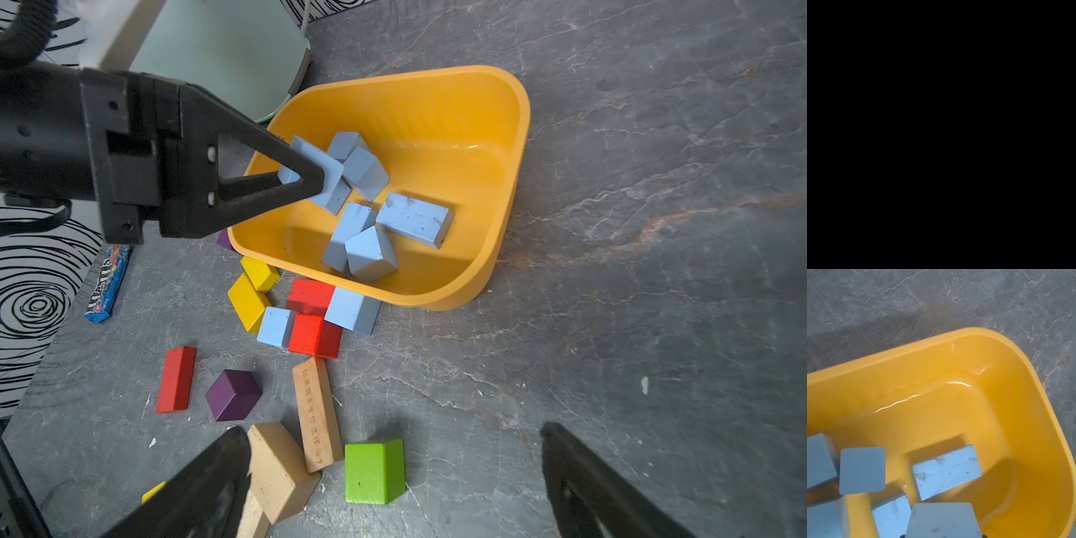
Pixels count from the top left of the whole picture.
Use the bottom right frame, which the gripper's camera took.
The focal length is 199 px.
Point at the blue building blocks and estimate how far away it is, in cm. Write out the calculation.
Pixel: (946, 471)
Edge pixels: (915, 483), (978, 461)
Size in the image = sqrt((978 - 915)**2 + (483 - 461)**2) = 67 px
Real size ~ 6.0 cm
Depth = focal length * real size / size in the image = 199 * 6.0 / 67 = 17.8 cm
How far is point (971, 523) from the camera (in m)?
0.087
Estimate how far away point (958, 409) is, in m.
0.202
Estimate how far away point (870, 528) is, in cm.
16.2
